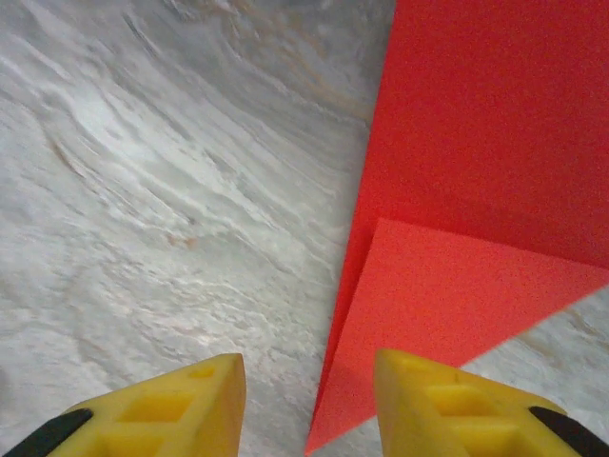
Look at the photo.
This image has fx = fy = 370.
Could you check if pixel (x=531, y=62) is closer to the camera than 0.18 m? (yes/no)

Yes

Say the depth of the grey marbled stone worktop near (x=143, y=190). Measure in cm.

That's 14.5 cm.

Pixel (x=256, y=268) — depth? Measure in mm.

Pixel (x=256, y=268) sits about 142 mm away.

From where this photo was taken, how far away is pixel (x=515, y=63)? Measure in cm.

Roughly 12.8 cm.

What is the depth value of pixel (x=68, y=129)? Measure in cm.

That's 14.8 cm.

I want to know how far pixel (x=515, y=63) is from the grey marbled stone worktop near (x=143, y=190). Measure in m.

Looks like 0.144 m.

